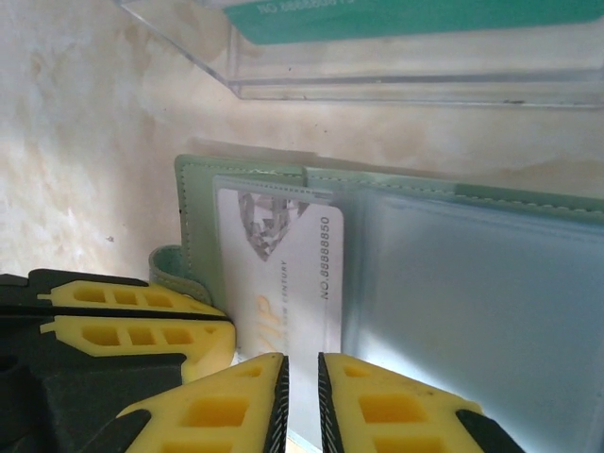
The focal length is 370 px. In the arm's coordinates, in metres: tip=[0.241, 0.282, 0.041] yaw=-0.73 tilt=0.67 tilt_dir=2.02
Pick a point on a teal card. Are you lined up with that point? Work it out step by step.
Teal card: pixel (406, 18)
Where the gripper would land, going straight down: (351, 332)
Error right in the picture ≈ 0.014 m
Error up in the picture ≈ 0.084 m
Picture right, in the arm's axes = (cos(yaw), sin(yaw)) = (cos(-0.73), sin(-0.73)) = (0.745, -0.667)
Picture up, in the arm's axes = (-sin(yaw), cos(yaw)) = (0.667, 0.745)
Move = error right · picture right + error up · picture up = 0.014 · (0.745, -0.667) + 0.084 · (0.667, 0.745) = (0.066, 0.053) m
Target = tip + move = (0.241, 0.282) + (0.066, 0.053) = (0.307, 0.335) m
Distance to move = √(0.066² + 0.053²) = 0.085 m
Lined up (within 0.02 m)? 0.085 ≥ 0.02, so no
